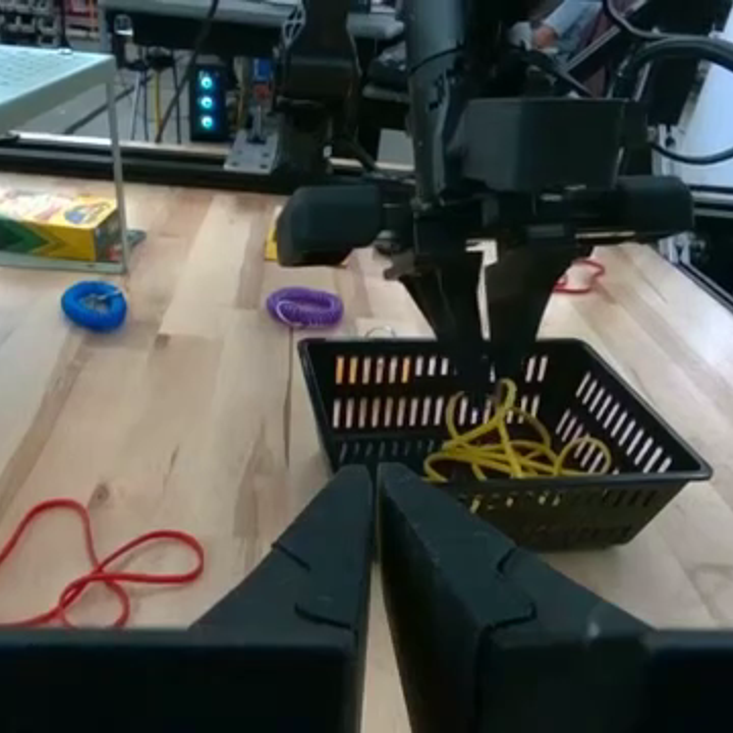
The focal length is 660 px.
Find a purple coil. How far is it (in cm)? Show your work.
Position in the image: (306, 308)
Edges: (267, 307), (343, 307)
Size in pixels = 343 - 267 = 76 px
Physical size ≈ 5.5 cm
Depth = focal length * physical size / size in pixels = 660 * 5.5 / 76 = 47.8 cm
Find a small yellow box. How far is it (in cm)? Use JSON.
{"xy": [49, 224], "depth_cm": 51.3}
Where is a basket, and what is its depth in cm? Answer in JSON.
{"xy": [379, 379], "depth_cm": 34.1}
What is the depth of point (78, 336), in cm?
42.2
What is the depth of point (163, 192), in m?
0.694
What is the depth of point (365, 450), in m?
0.340
